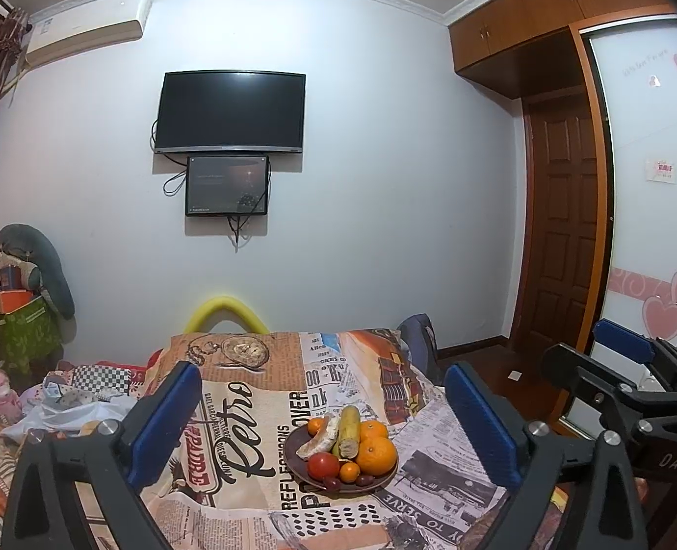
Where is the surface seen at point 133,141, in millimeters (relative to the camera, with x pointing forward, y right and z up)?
(1135, -1011, 673)

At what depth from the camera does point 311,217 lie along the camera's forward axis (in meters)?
1.526

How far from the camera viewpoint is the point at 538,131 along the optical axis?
67.25 inches

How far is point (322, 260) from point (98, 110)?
1.511 metres

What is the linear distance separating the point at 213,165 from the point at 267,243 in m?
0.475

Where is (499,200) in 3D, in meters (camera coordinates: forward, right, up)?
(1.955, 1.190, 0.552)

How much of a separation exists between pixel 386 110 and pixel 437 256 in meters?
0.951

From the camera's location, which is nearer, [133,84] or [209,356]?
[209,356]

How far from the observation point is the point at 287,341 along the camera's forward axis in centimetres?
84.0

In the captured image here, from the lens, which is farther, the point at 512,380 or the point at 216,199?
the point at 512,380

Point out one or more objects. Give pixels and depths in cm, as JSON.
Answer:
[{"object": "cloth-covered bench", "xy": [246, 511], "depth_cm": 31.1}, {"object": "brown plate", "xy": [292, 452], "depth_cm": 43.2}]

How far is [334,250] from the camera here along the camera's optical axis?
1601 mm

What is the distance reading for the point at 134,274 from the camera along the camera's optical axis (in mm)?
1261

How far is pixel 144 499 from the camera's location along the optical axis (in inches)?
10.91

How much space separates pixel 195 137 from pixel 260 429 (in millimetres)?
1270

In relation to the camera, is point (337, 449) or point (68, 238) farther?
point (68, 238)

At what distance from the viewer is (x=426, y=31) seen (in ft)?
4.956

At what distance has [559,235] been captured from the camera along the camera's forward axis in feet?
5.517
